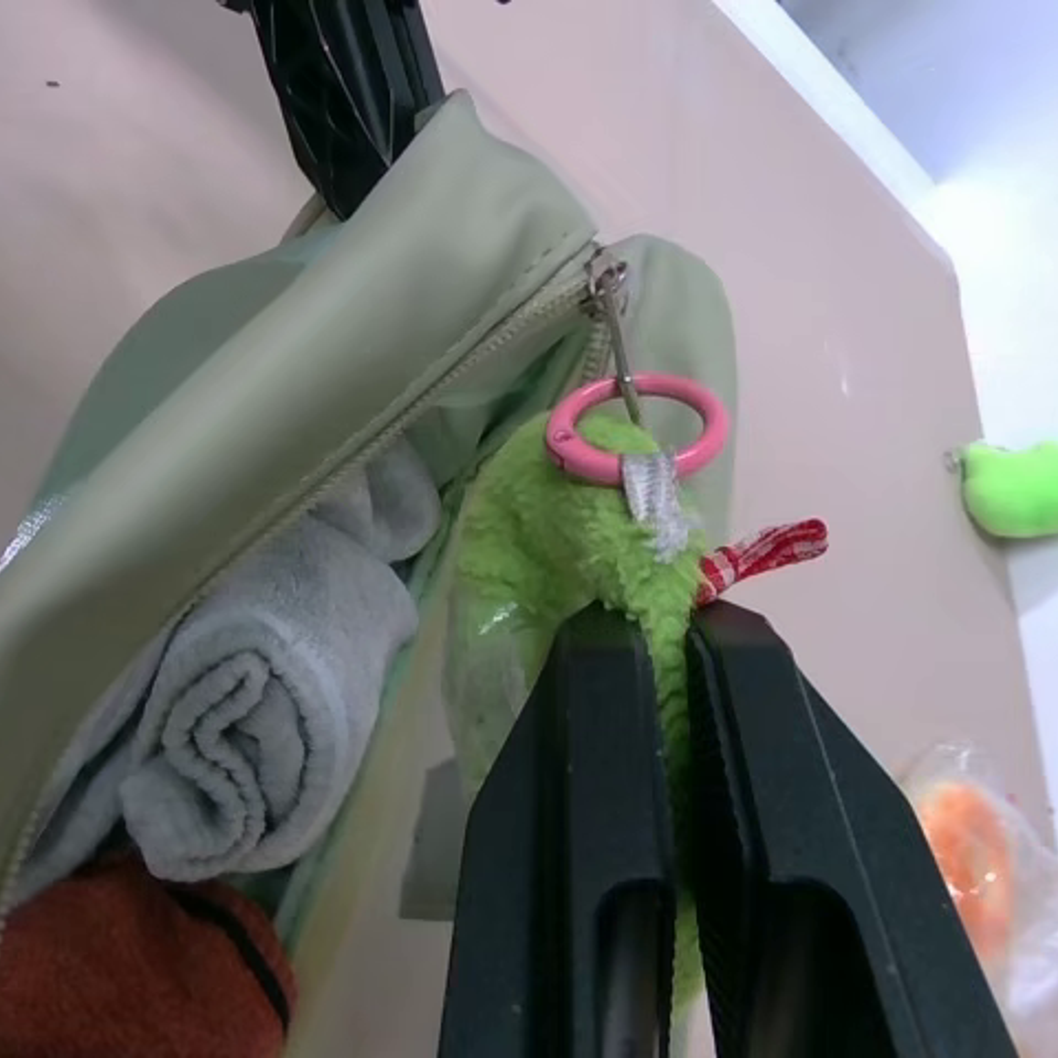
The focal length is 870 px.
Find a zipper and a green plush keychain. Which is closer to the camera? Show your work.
Zipper: pixel (589, 287), depth ≈ 10.9 cm
Green plush keychain: pixel (1045, 490), depth ≈ 61.0 cm
Compare the depths: 10.9 < 61.0
Closer to the camera: zipper
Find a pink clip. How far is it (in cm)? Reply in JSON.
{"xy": [585, 461], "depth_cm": 9.5}
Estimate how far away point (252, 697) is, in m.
0.164
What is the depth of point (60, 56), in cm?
26.9
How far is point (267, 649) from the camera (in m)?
0.164
